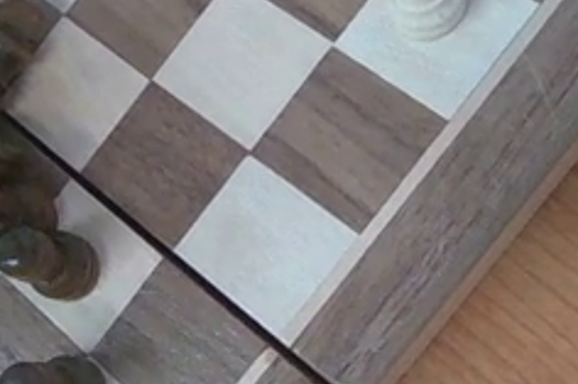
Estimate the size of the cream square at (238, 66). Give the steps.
Actual size ≈ 2.9 cm
Endpoints: (203, 113), (281, 10)
Size in pixels = √((281 - 203)² + (113 - 10)²) = 129 px
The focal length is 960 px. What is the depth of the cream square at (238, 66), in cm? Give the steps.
Distance from the camera = focal length · actual size / size in pixels = 960 · 2.9 / 129 = 21.6 cm
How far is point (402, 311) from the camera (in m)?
0.19
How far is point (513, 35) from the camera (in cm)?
19.5
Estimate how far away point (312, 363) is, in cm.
19.7
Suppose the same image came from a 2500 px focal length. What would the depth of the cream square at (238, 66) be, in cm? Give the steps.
Distance from the camera = focal length · actual size / size in pixels = 2500 · 2.9 / 129 = 56.2 cm
